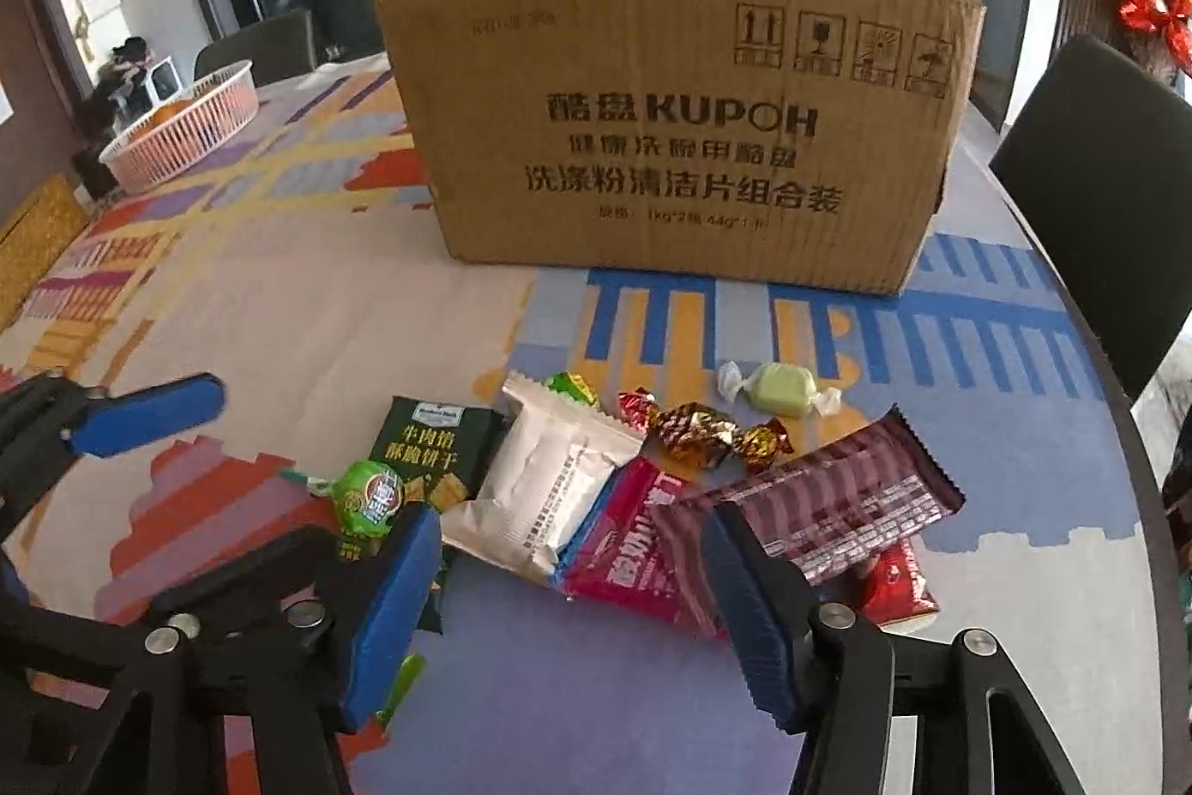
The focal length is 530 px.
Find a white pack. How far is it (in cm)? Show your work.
Location: (555, 484)
Endpoints: (502, 566), (577, 404)
Apparent size = sqrt((577 - 502)^2 + (566 - 404)^2) = 179 px
Physical size ≈ 5.7 cm
Depth = focal length * physical size / apparent size = 530 * 5.7 / 179 = 16.9 cm
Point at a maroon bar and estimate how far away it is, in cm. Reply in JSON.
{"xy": [828, 508], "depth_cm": 14.2}
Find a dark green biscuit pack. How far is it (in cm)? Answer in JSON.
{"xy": [432, 456], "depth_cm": 18.8}
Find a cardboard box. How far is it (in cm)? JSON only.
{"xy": [674, 119], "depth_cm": 18.2}
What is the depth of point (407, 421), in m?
0.200
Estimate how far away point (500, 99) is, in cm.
19.0
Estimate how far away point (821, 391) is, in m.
0.199
